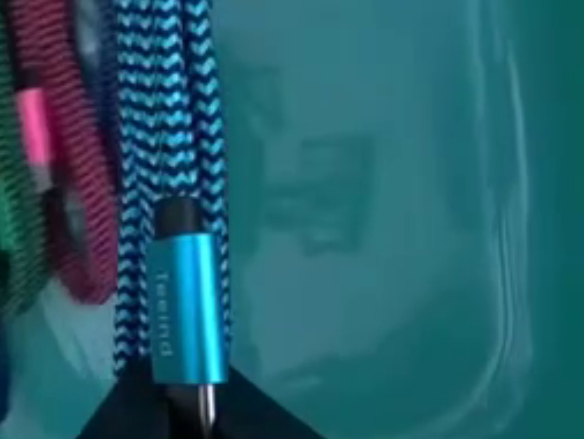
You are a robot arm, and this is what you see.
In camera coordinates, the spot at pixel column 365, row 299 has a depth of 0.208 m.
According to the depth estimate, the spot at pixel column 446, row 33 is 0.199 m from the camera.
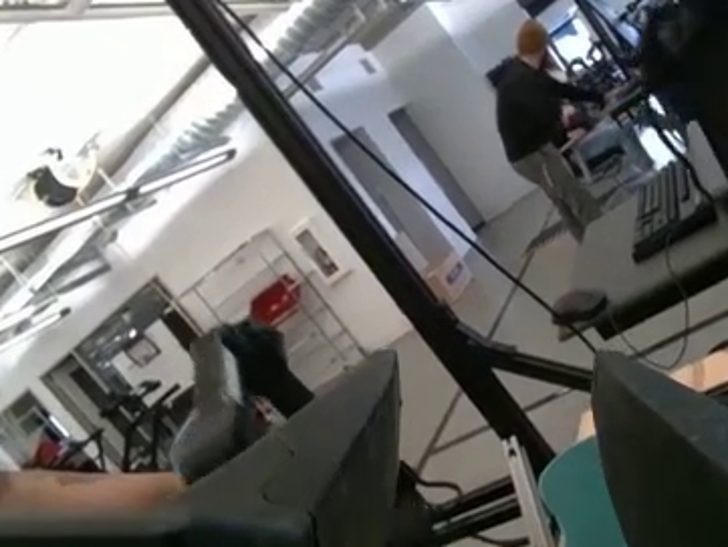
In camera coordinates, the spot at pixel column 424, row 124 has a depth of 5.562 m.
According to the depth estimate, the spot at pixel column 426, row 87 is 5.496 m from the camera.
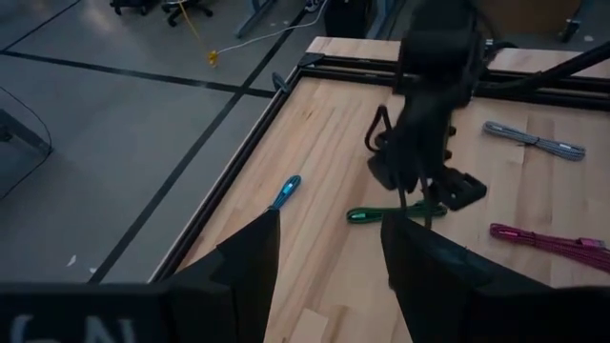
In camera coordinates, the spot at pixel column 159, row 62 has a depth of 2.827 m.
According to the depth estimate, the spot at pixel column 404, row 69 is 0.354 m from the camera.
